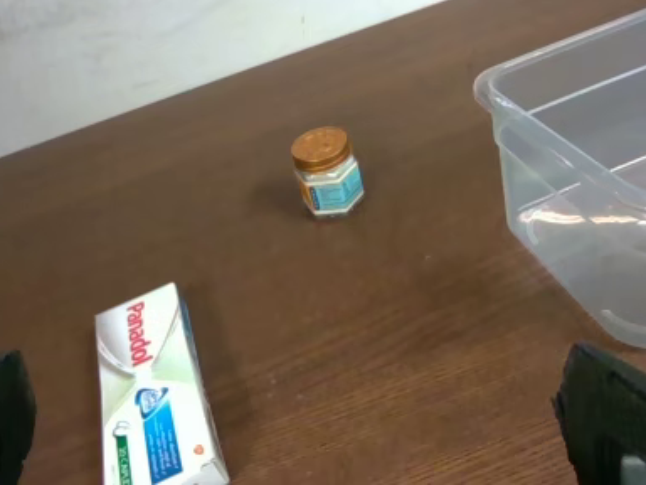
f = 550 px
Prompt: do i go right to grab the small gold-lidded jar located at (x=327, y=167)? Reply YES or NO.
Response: YES

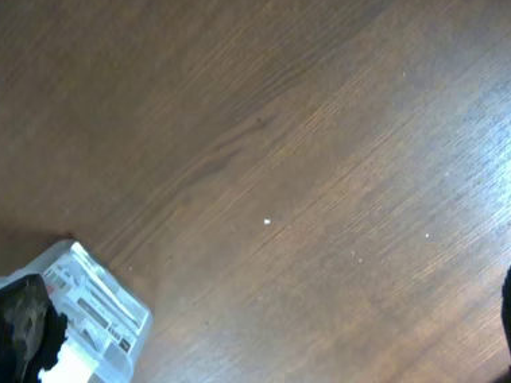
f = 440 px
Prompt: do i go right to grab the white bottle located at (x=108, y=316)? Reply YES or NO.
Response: NO

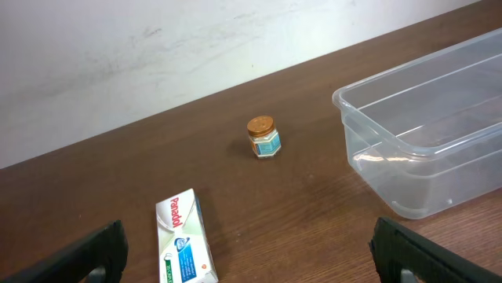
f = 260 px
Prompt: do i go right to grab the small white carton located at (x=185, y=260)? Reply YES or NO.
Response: NO

